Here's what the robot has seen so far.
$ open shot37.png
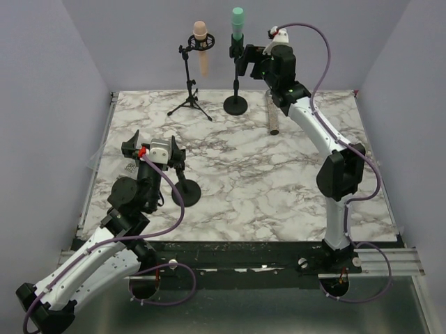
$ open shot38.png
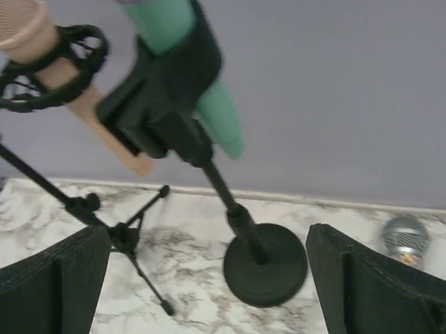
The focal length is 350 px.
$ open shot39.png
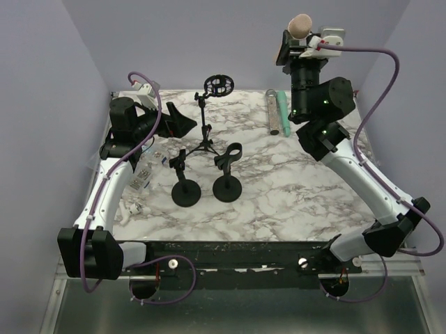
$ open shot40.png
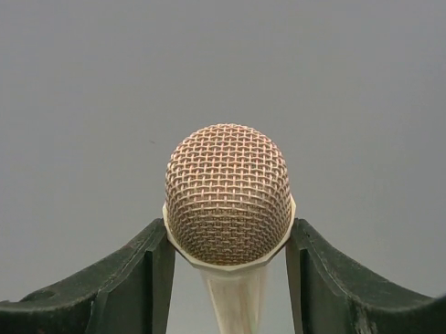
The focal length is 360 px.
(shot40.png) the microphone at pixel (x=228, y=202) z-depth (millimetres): 112
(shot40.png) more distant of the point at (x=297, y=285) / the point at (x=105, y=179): point at (x=105, y=179)
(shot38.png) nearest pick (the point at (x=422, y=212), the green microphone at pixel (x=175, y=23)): green microphone at pixel (x=175, y=23)
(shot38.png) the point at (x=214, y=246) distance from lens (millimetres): 489
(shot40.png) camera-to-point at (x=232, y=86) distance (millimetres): 514
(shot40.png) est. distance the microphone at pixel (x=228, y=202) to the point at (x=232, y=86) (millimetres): 422
